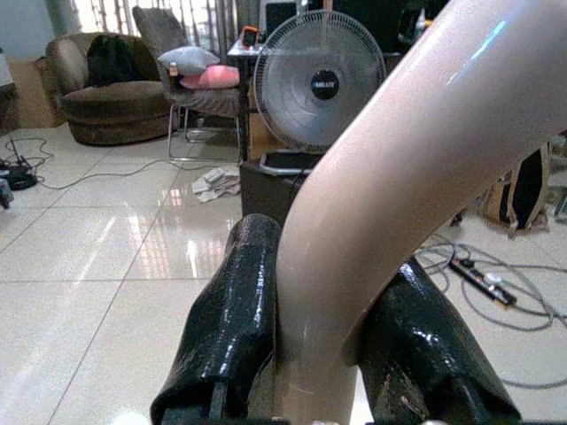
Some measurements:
- closest between point [153, 237] and point [135, 412]: point [135, 412]
- point [296, 124] z distance from camera: 111 centimetres
- point [286, 137] camera range: 113 centimetres
